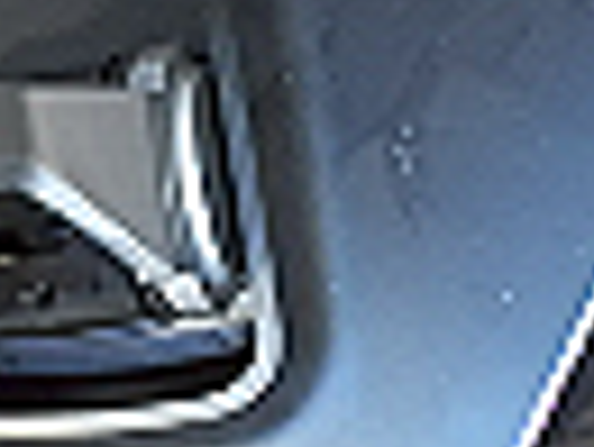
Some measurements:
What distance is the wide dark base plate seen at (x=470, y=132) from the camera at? approx. 39.3 cm
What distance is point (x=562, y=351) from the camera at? approx. 38.2 cm
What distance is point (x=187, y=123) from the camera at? approx. 32.8 cm
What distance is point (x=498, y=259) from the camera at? approx. 38.8 cm
